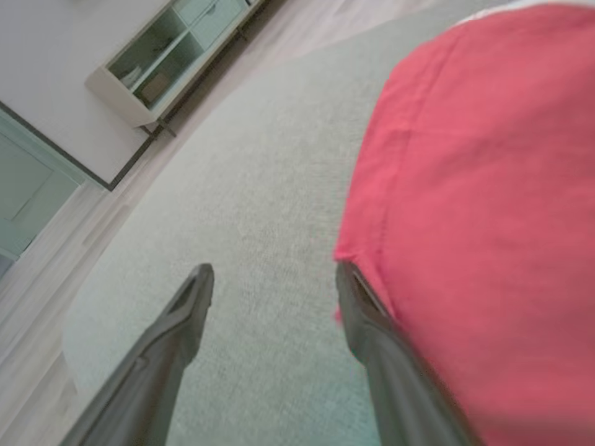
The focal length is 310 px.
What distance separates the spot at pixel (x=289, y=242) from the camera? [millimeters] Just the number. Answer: 197
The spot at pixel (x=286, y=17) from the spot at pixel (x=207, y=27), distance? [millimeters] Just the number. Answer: 623
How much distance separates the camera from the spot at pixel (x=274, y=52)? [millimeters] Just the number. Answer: 1833
